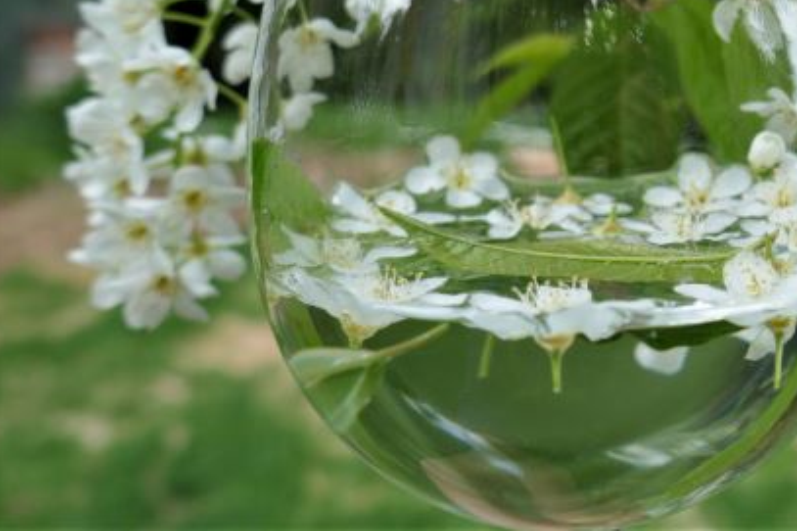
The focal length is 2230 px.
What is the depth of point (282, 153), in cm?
30.7
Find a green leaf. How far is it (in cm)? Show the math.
Pixel: (561, 255)
Edge pixels: (380, 208), (721, 271)
Apparent size = √((721 - 380)² + (271 - 208)²) = 347 px
Real size ≈ 4.6 cm
Depth = focal length · real size / apparent size = 2230 · 4.6 / 347 = 29.6 cm
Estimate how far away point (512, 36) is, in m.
0.307
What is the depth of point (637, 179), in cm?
33.8
